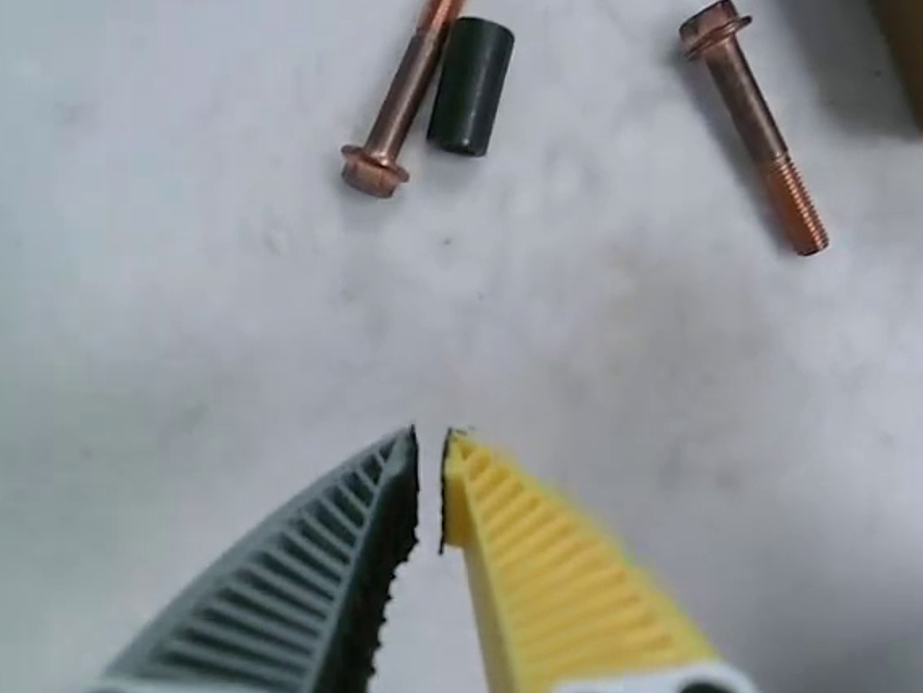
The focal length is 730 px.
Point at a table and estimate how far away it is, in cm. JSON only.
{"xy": [146, 267], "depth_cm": 22.9}
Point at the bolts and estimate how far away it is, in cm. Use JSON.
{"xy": [757, 123], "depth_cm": 20.7}
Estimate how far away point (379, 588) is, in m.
0.102
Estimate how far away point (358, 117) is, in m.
0.225
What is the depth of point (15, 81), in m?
0.230
